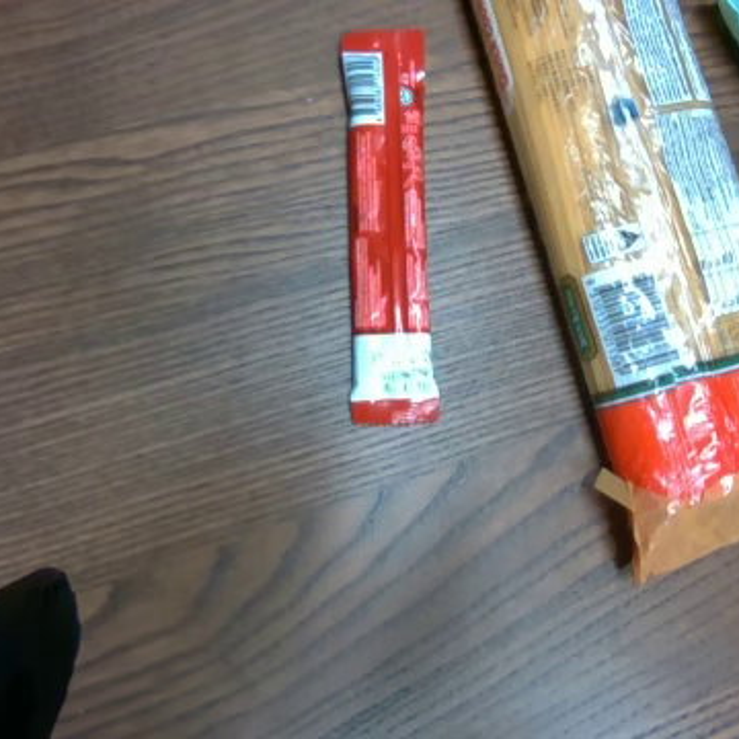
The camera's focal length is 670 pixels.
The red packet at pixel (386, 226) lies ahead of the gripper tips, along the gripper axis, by 7.2 inches.
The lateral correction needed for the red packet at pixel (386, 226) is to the left.
